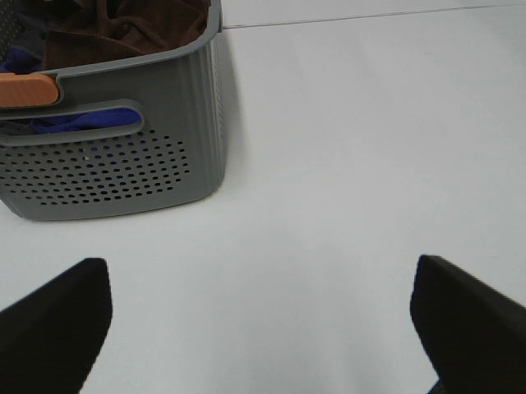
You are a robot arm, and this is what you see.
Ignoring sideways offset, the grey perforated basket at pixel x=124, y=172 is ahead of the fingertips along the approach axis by 0.26 m.
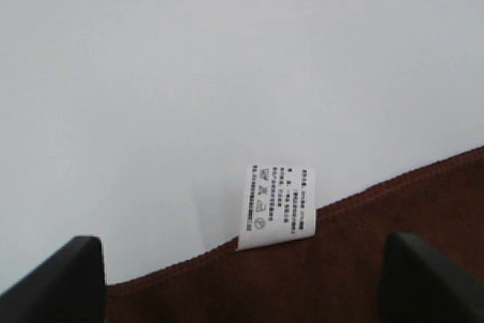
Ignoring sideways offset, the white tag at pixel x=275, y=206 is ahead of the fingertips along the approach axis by 0.08 m.
